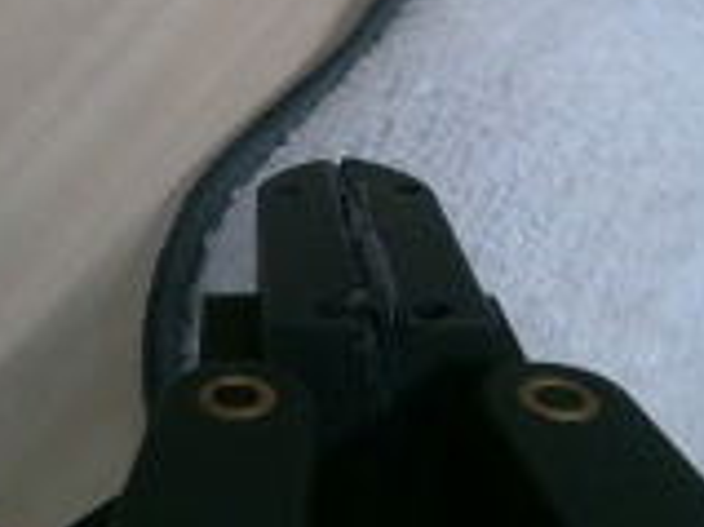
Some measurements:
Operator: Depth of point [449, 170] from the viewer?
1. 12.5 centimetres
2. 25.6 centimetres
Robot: 1
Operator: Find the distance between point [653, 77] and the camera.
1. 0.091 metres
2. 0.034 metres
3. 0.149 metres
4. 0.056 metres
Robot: 3
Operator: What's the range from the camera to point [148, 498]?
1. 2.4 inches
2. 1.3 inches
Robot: 1
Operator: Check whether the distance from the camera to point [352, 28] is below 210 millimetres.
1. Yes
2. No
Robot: 1
